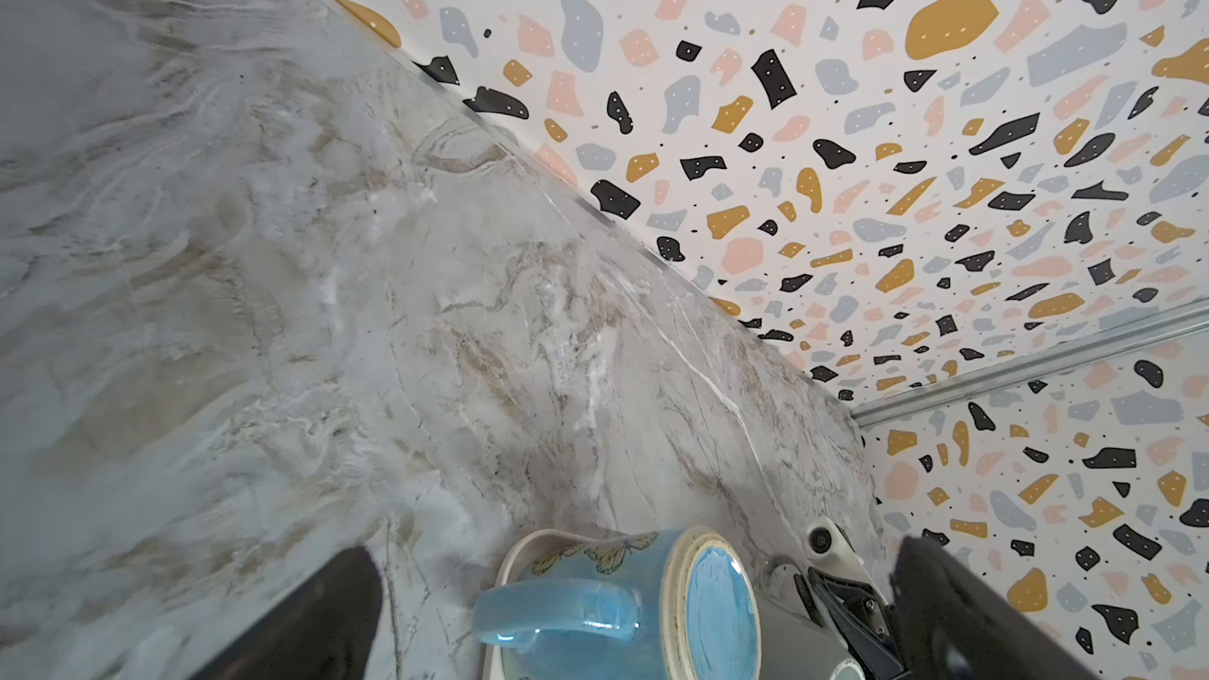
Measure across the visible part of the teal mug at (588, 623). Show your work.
Physical span: about 14.6 cm
Edges: (473, 623), (759, 623)
Span in the image = 759 - 473 = 286 px
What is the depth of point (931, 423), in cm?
89.5
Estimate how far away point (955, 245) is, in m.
0.627
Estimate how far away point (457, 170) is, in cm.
39.7
